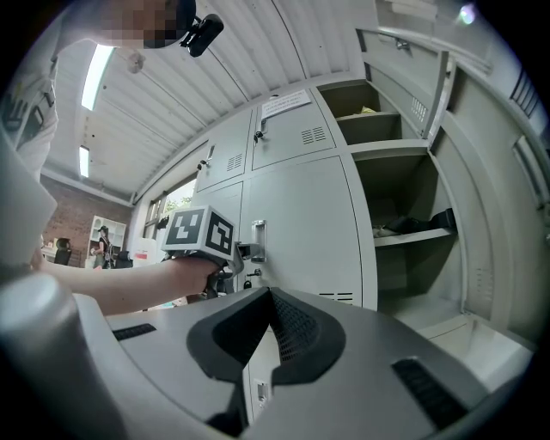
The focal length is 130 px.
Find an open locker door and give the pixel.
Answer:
[491, 176]

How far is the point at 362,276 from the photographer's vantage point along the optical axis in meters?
0.211

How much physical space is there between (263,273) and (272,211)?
154mm

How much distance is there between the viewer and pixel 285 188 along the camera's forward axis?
32.9 centimetres

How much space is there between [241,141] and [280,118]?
7.25 inches

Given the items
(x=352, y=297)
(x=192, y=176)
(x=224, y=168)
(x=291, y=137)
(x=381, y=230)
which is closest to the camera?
(x=352, y=297)

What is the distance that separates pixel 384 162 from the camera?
0.281m

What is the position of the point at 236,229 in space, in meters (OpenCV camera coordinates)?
(-0.098, 0.013, 0.363)

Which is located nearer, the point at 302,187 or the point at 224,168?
the point at 302,187

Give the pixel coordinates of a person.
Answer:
(101, 241)

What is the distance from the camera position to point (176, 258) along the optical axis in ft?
0.503

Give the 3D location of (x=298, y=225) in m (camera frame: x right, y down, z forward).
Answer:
(0.062, 0.003, 0.290)

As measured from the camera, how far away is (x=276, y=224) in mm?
314

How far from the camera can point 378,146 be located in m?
0.246

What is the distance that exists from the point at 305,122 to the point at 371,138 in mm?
317

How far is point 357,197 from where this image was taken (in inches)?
9.77

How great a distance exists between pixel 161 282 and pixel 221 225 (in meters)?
0.111

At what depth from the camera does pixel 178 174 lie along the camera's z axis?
2028 mm

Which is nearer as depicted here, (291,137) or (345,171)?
(345,171)
